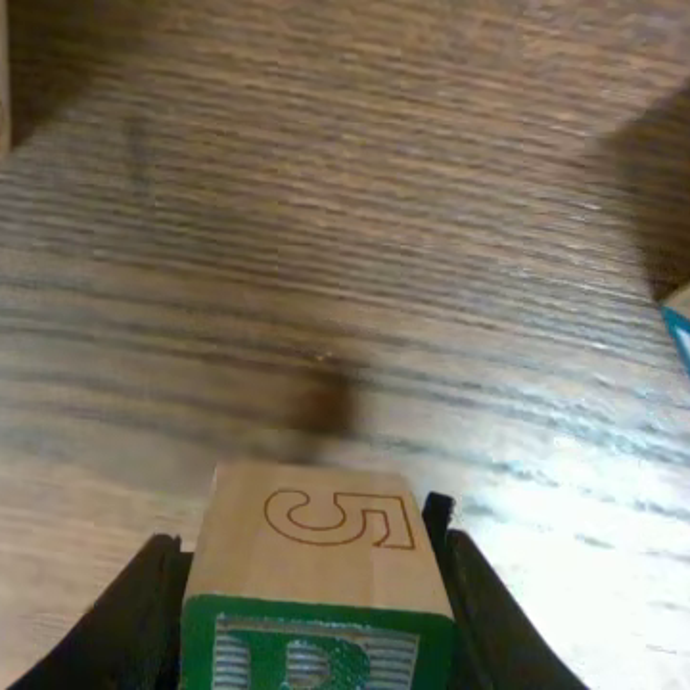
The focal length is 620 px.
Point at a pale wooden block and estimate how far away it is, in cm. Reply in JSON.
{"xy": [319, 612], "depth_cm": 7.0}
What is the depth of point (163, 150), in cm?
9.4
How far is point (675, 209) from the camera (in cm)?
9.8
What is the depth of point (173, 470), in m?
0.12
